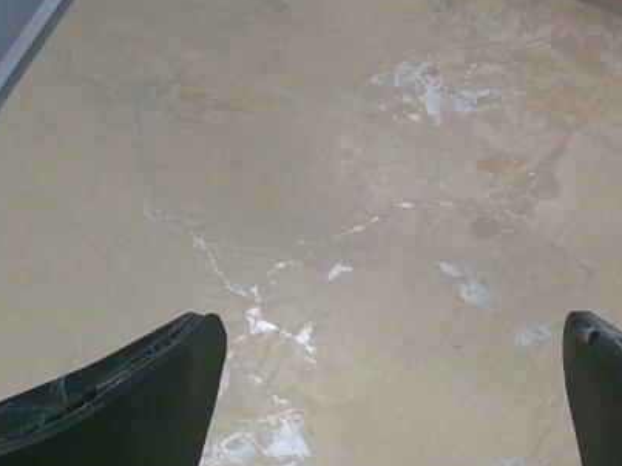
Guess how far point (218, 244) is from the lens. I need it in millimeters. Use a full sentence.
The distance from the camera to point (218, 244) is 370 mm.
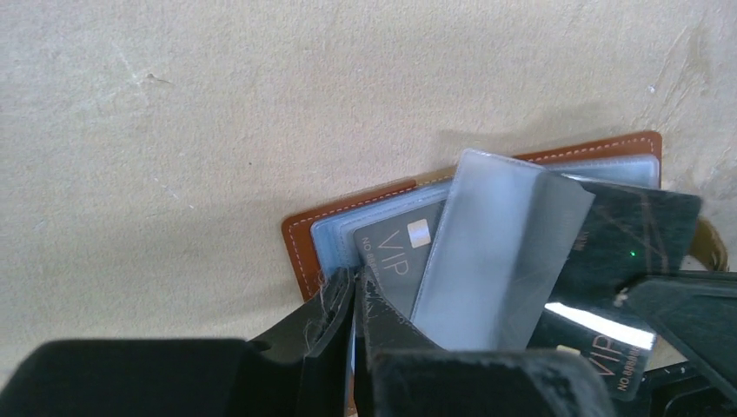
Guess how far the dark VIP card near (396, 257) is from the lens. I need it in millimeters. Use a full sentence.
The distance from the camera to the dark VIP card near (396, 257) is 156 mm.
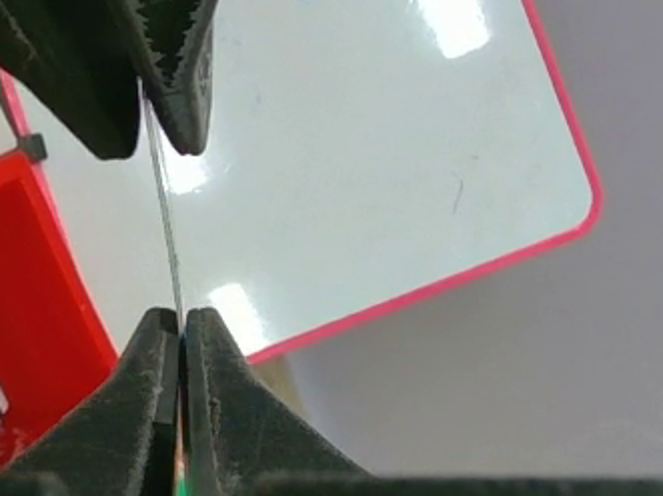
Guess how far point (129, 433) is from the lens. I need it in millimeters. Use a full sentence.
The distance from the camera to point (129, 433) is 88 mm.
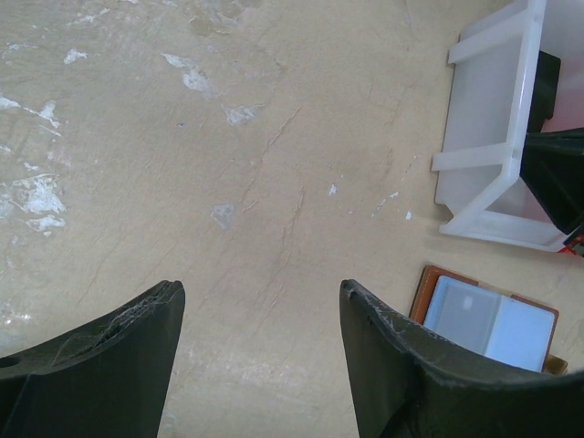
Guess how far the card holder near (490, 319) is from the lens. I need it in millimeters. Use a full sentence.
The distance from the camera to the card holder near (490, 319) is 347 mm.
